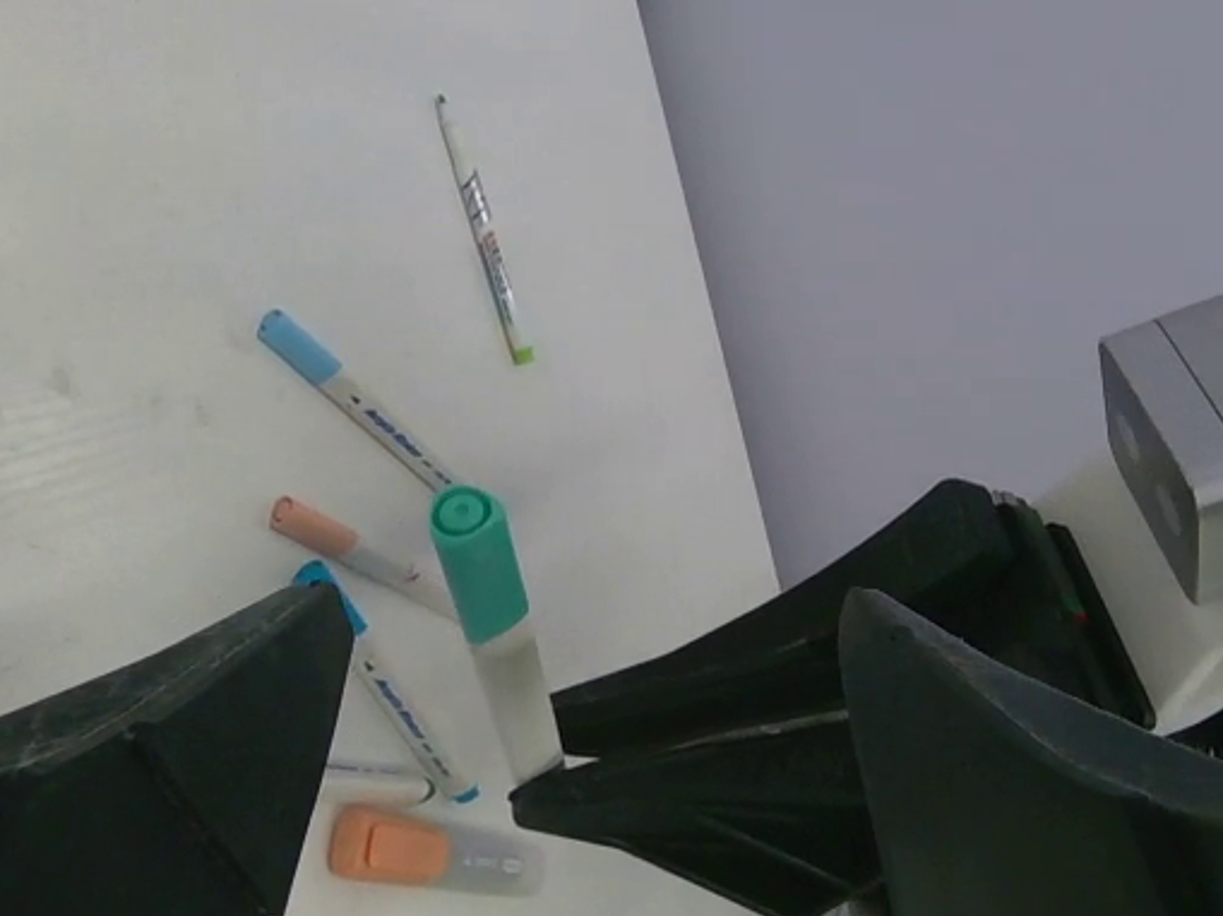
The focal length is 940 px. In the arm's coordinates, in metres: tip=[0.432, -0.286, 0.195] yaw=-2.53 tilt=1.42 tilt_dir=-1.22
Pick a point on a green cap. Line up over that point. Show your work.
Green cap: at (472, 534)
Spot straight below the gripper: (496, 617)
Error right in the picture ≈ -0.015 m
Error up in the picture ≈ 0.010 m
Picture right, in the arm's axes = (cos(yaw), sin(yaw)) = (cos(-2.53), sin(-2.53)) = (-0.819, -0.574)
Picture up, in the arm's axes = (-sin(yaw), cos(yaw)) = (0.574, -0.819)
Move = error right × picture right + error up × picture up = -0.015 × (-0.819, -0.574) + 0.010 × (0.574, -0.819) = (0.018, 0.000) m
Goal = tip + move = (0.432, -0.286) + (0.018, 0.000) = (0.450, -0.286) m
Length of the move = √(0.018² + 0.000²) = 0.018 m
Already lined up (within 0.02 m)? 0.018 < 0.02, so yes
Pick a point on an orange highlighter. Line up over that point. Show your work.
Orange highlighter: at (385, 847)
Spot straight below the gripper: (496, 617)
Error right in the picture ≈ 0.139 m, ignoring height (the point only appears left of the landing spot because of the viewpoint)
Error up in the picture ≈ -0.032 m
Picture right, in the arm's axes = (cos(yaw), sin(yaw)) = (cos(-2.53), sin(-2.53)) = (-0.819, -0.574)
Picture up, in the arm's axes = (-sin(yaw), cos(yaw)) = (0.574, -0.819)
Move = error right × picture right + error up × picture up = 0.139 × (-0.819, -0.574) + (-0.032) × (0.574, -0.819) = (-0.132, -0.054) m
Goal = tip + move = (0.432, -0.286) + (-0.132, -0.054) = (0.300, -0.340) m
Length of the move = √((-0.132)² + (-0.054)²) = 0.143 m
Already lined up (within 0.02 m)? 0.143 ≥ 0.02, so no
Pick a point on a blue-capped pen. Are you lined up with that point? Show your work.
Blue-capped pen: at (412, 727)
Spot straight below the gripper: (496, 617)
Error right in the picture ≈ 0.156 m, ignoring height (the point only appears left of the landing spot because of the viewpoint)
Error up in the picture ≈ 0.013 m, ignoring height (the point only appears below the landing spot because of the viewpoint)
Picture right, in the arm's axes = (cos(yaw), sin(yaw)) = (cos(-2.53), sin(-2.53)) = (-0.819, -0.574)
Picture up, in the arm's axes = (-sin(yaw), cos(yaw)) = (0.574, -0.819)
Move = error right × picture right + error up × picture up = 0.156 × (-0.819, -0.574) + 0.013 × (0.574, -0.819) = (-0.120, -0.100) m
Goal = tip + move = (0.432, -0.286) + (-0.120, -0.100) = (0.312, -0.386) m
Length of the move = √((-0.120)² + (-0.100)²) = 0.156 m
Lined up (within 0.02 m)? 0.156 ≥ 0.02, so no
